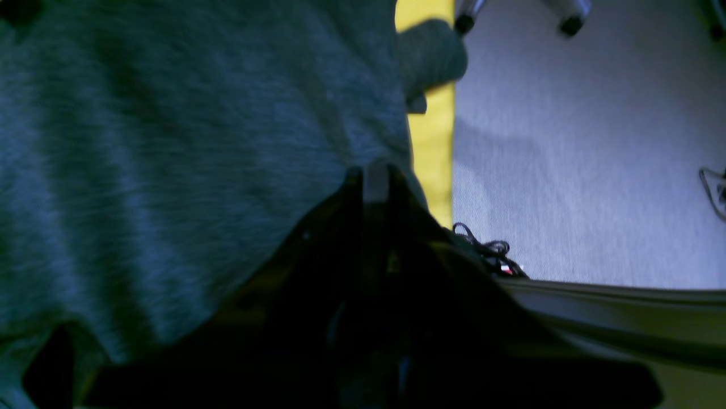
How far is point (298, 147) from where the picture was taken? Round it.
Measured from the camera, point (298, 147) is 0.13 m away.
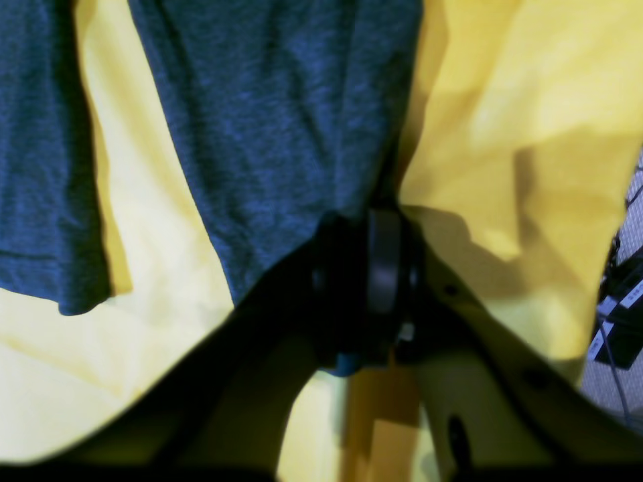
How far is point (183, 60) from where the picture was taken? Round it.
Measured from the camera, point (183, 60) is 0.13 m away.
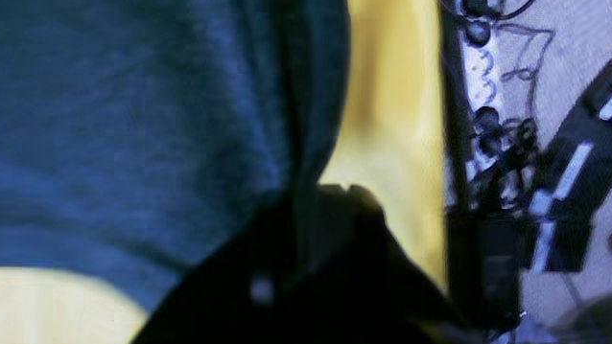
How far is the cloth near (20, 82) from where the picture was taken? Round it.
Measured from the camera, the cloth near (20, 82) is 0.18 m away.
